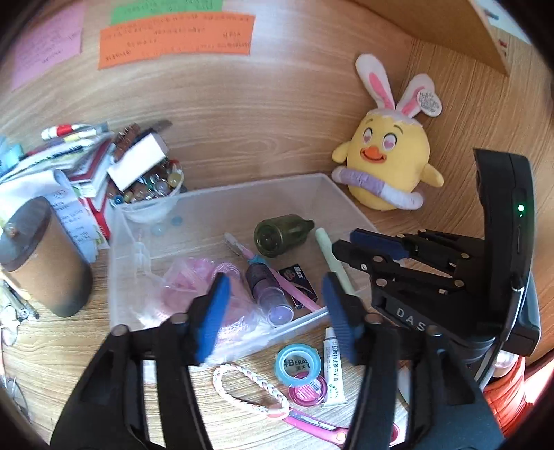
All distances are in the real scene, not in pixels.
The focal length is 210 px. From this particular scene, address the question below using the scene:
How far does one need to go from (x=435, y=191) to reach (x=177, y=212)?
0.423 metres

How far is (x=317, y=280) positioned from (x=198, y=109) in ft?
0.909

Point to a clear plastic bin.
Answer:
(221, 194)

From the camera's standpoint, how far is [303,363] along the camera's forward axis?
6.19 inches

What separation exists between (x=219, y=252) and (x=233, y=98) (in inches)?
8.38

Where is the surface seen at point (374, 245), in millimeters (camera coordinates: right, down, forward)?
(84, 19, 170)

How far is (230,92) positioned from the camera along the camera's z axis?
0.253m

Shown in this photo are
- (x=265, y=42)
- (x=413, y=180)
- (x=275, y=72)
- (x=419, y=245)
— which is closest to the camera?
(x=419, y=245)

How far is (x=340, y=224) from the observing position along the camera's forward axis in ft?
0.862

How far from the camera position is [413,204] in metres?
0.279

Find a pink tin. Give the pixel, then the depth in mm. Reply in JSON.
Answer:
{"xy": [307, 389], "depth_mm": 146}

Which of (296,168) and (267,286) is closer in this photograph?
(267,286)

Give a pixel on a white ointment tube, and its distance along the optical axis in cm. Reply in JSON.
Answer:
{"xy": [333, 370], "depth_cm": 16.0}

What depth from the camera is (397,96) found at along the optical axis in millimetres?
322

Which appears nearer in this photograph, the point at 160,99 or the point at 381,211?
the point at 160,99

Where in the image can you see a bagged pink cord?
(193,277)

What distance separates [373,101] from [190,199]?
0.373 m

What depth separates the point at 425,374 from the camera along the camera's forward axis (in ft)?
0.149

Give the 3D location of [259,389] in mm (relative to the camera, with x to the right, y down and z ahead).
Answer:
(-16, 150, 150)

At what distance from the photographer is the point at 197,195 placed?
20.9 centimetres

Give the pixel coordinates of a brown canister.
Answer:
[44, 256]

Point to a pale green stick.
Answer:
(332, 256)

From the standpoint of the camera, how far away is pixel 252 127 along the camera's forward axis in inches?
12.03
